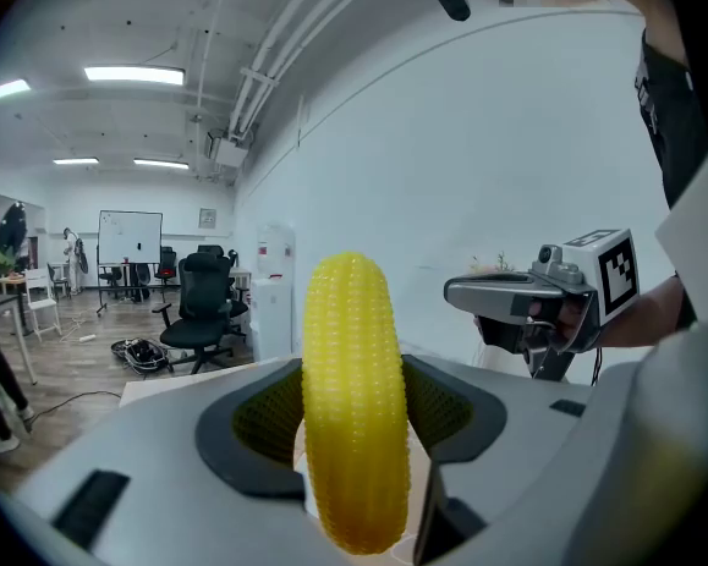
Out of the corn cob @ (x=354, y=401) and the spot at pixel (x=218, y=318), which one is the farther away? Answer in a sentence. Comparing the corn cob @ (x=354, y=401) with the spot at pixel (x=218, y=318), the object at greater depth is the spot at pixel (x=218, y=318).
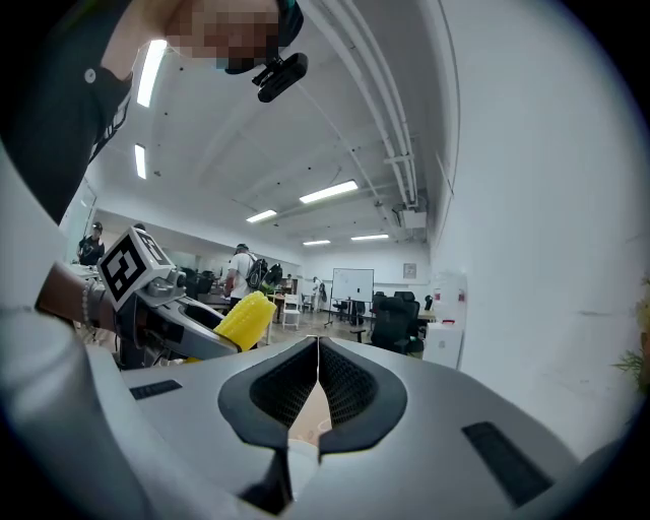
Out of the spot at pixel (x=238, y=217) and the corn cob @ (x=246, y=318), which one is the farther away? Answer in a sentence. Comparing the spot at pixel (x=238, y=217) with the corn cob @ (x=246, y=318), the object at greater depth is the spot at pixel (x=238, y=217).
